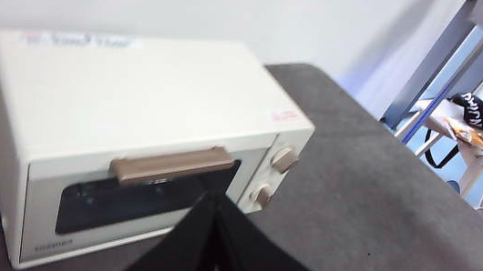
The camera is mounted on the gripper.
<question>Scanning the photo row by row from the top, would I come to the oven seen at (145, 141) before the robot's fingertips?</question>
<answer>Yes.</answer>
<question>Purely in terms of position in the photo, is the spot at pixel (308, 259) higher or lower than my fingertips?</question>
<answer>Lower.</answer>
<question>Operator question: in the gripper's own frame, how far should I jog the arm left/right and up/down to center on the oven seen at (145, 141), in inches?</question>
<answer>Left: 2.8 in; down: 3.7 in.</answer>
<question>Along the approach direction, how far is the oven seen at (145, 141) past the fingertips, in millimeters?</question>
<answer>280 mm.</answer>
